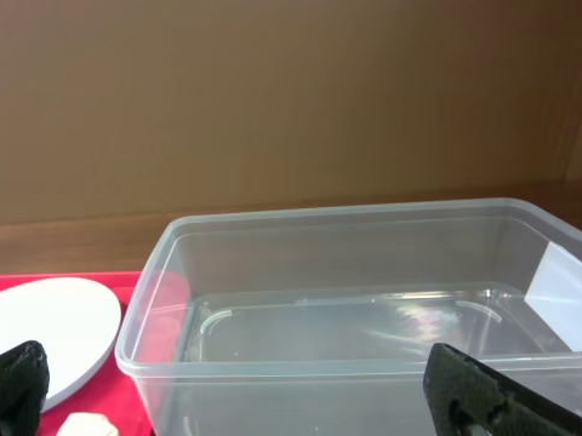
From the fingertips, the nearer of the plate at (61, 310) and the red tray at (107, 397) is the red tray.
